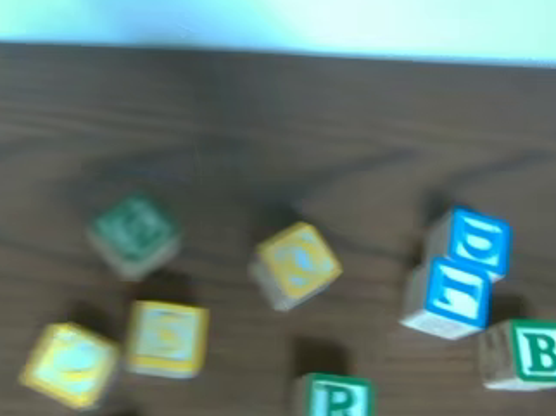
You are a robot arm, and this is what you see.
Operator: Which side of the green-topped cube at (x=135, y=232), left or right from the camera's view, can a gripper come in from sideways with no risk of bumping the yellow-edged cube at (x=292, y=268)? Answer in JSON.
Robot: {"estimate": "left"}
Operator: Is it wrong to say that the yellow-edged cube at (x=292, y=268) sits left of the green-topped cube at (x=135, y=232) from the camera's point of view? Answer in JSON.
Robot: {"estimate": "yes"}
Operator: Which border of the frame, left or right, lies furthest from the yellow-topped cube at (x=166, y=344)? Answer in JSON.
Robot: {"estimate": "right"}
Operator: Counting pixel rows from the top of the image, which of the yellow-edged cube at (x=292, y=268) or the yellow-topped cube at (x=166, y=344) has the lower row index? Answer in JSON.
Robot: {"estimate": "the yellow-edged cube"}
